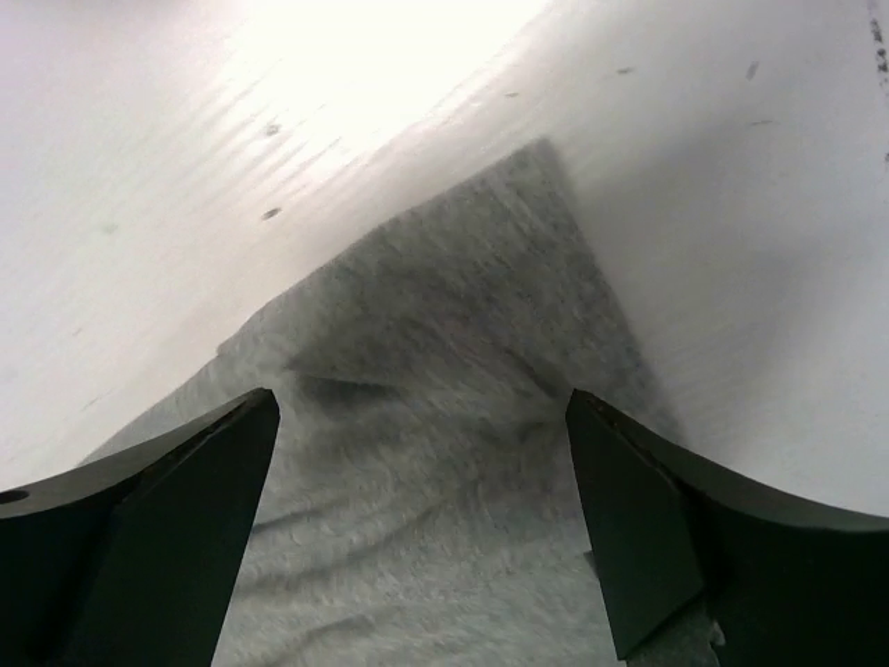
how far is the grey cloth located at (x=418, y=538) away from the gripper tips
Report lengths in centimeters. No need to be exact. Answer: Distance is 7cm.
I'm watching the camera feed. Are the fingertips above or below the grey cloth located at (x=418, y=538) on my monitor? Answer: The fingertips appear above the grey cloth located at (x=418, y=538) in the picture.
